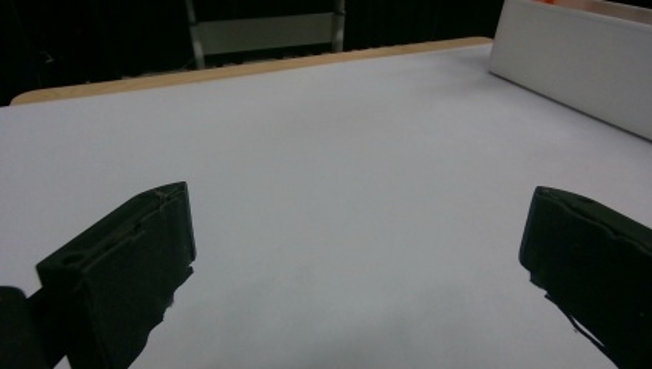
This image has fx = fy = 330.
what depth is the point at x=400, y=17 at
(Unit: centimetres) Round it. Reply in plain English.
The depth of the point at x=400, y=17 is 219 cm.

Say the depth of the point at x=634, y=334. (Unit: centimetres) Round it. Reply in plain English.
From the viewpoint of this photo, the point at x=634, y=334 is 6 cm away.

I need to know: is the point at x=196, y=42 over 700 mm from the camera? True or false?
true

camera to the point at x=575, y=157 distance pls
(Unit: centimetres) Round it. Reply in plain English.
The point at x=575, y=157 lies at roughly 30 cm from the camera.

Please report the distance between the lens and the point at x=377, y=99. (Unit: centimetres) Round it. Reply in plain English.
The depth of the point at x=377, y=99 is 38 cm.

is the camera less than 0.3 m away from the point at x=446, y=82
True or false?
false

